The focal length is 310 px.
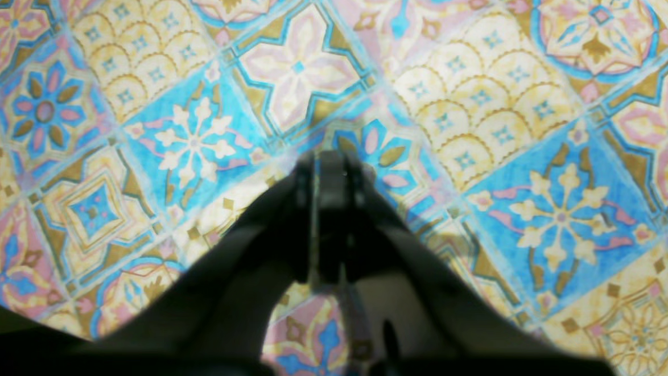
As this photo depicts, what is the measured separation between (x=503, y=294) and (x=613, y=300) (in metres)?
0.056

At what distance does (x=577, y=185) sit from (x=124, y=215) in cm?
28.5

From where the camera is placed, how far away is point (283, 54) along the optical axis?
20.4cm

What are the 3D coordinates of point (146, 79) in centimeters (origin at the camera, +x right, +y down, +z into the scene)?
(-13.3, -7.7, 21.6)

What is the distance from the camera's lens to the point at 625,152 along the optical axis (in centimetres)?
17.1

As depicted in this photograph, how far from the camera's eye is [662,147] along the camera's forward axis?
0.554 ft

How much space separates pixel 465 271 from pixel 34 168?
1.004 ft

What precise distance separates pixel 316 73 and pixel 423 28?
7.2 cm

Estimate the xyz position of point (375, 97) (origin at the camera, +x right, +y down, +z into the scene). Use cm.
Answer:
(2.6, -5.6, 19.3)

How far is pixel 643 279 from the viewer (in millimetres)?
165

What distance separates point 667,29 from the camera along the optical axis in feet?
0.569

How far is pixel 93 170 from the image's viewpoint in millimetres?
217

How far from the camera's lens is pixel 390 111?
19.1cm

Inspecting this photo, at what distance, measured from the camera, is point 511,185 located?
0.590 feet

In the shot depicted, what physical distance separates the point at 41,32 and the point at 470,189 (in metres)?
0.327

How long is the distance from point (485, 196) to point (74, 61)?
0.300 m

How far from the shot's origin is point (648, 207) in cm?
16.7

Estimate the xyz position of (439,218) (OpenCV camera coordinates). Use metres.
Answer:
(0.062, 0.018, 0.182)
